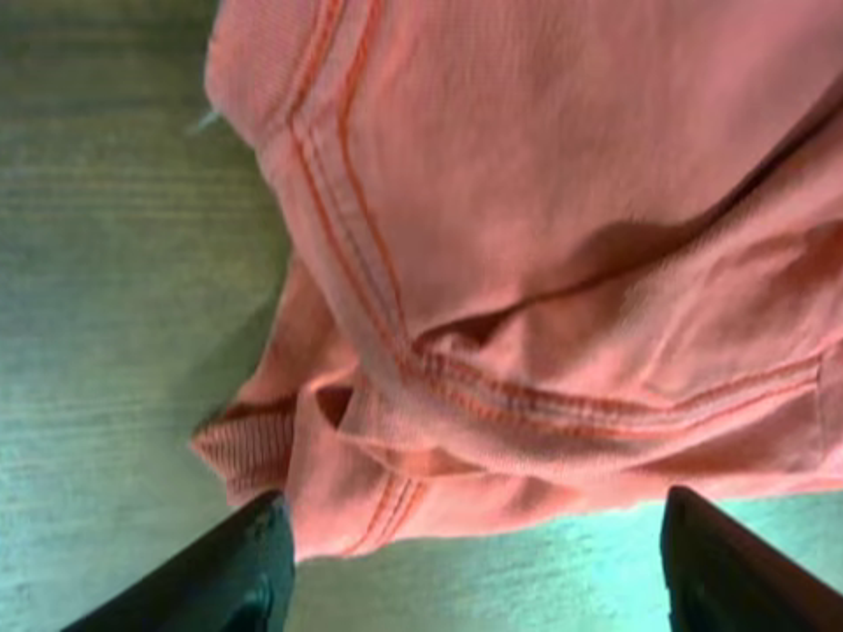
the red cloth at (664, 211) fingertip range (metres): 0.081
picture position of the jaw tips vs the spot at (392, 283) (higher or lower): lower
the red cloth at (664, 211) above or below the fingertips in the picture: above
